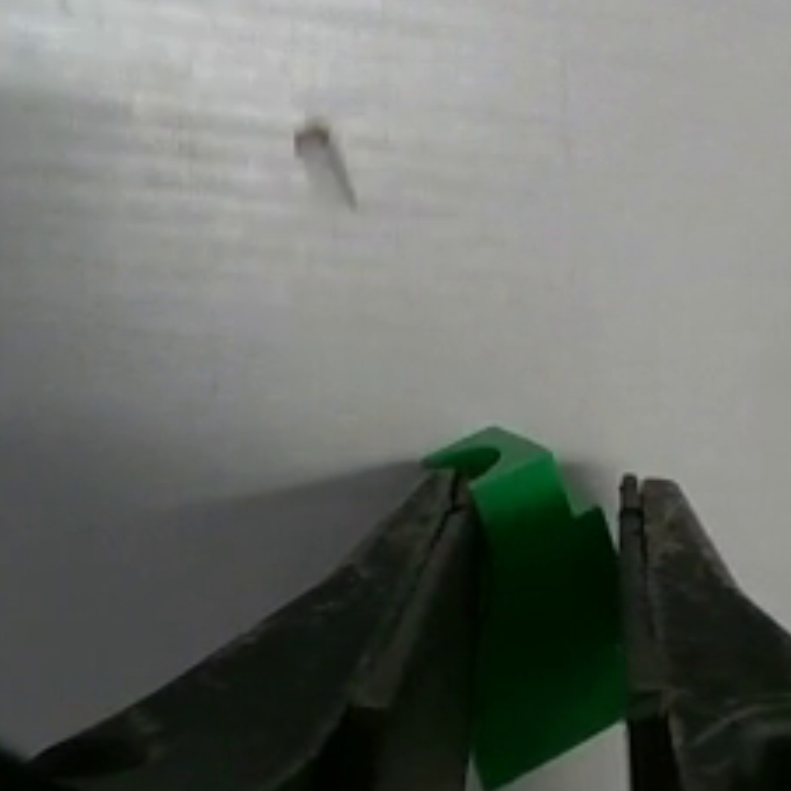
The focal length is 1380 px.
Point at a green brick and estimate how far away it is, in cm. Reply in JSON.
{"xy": [530, 656], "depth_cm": 14.3}
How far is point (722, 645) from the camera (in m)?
0.10
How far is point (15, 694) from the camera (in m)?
0.14
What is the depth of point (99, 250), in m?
0.13
